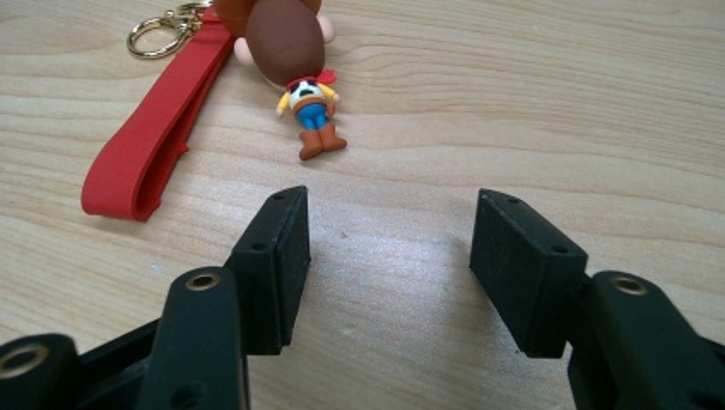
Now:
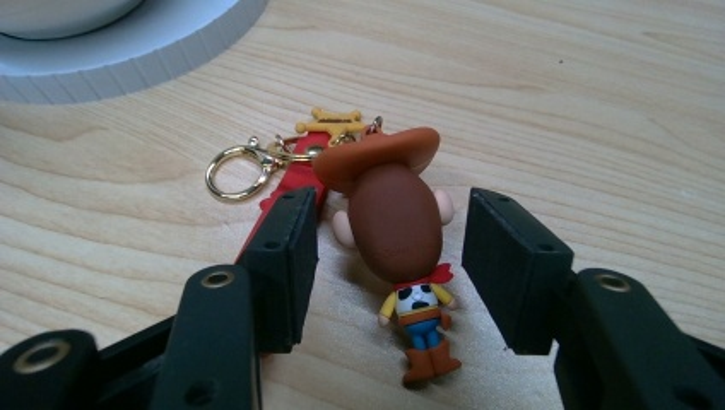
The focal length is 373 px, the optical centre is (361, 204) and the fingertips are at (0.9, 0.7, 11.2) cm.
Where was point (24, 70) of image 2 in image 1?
out of view
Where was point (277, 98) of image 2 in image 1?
out of view
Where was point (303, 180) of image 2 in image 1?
[215, 36]
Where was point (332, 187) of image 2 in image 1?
[235, 30]
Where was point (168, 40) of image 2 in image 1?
out of view
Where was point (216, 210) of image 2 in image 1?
[139, 67]
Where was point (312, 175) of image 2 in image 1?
[220, 29]
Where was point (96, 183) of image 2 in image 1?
[22, 56]
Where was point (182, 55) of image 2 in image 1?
out of view
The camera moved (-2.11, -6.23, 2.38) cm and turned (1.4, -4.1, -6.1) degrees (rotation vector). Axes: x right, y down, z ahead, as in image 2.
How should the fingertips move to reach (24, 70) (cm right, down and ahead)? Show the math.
Same point in image 1: out of view, so can't triangulate
Depth ≈ 15.0 cm
Right of the camera = (x − centre x) × depth / focal length = (24 − 361) × 15.0 / 373 = -13.6 cm
Down from the camera = (y − centre y) × depth / focal length = (70 − 204) × 15.0 / 373 = -5.4 cm
Offset = (right, down, depth) − fingertips = (-13.6, -5.4, 15.0) − (0.9, 0.7, 11.2) = (-14.5, -6.1, 3.8) cm
Between the fingers? no
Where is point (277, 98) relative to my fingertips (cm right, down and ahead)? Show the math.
Same point in image 1: out of view, so can't triangulate
Depth ≈ 16.1 cm
Right of the camera = (x − centre x) × depth / focal length = (277 − 361) × 16.1 / 373 = -3.6 cm
Down from the camera = (y − centre y) × depth / focal length = (98 − 204) × 16.1 / 373 = -4.6 cm
Offset = (right, down, depth) − fingertips = (-3.6, -4.6, 16.1) − (0.9, 0.7, 11.2) = (-4.5, -5.3, 4.9) cm
Between the fingers? no
